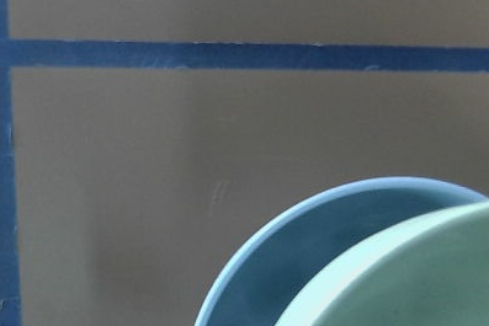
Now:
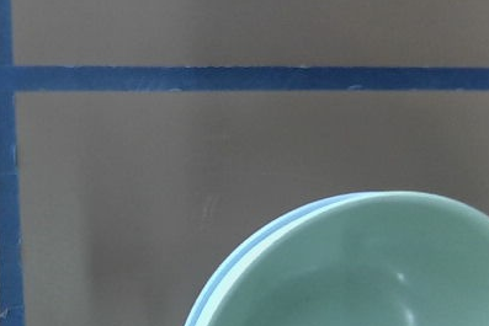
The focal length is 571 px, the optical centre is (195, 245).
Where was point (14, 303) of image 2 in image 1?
[9, 294]
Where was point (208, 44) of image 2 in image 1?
[218, 19]
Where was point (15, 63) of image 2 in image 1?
[11, 36]
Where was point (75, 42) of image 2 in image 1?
[76, 14]
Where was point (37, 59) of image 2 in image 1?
[35, 32]
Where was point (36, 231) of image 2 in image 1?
[33, 218]
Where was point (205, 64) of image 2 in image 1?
[214, 40]
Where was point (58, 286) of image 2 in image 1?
[57, 276]
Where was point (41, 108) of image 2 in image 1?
[39, 86]
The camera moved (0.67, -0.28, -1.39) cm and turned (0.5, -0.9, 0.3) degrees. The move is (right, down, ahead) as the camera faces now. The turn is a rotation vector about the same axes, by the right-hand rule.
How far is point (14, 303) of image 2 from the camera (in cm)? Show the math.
In image 1: (9, 294)
Lens distortion: small
Without the rotation = (9, 294) rotated by (-0.5, 0.9, -0.3) degrees = (19, 300)
Parallax in x = 19 - 14 = 5 px, too small to triangulate
Depth by eye ≈ 23.5 cm
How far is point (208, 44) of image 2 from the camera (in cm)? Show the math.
In image 1: (218, 19)
Lens distortion: small
Without the rotation = (218, 19) rotated by (-0.5, 0.9, -0.3) degrees = (226, 24)
Parallax in y = 24 - 44 = -20 px
Pixels from centre = 24 - 245 = -221 px
Depth = (focal length × move down - pixels from centre × move ahead) / parallax = (571 × (-0.28) - (-221) × (-1.39)) / (-20) = (-159.88 - 307.19) / (-20) = -467.07 / (-20) = 23.4 cm
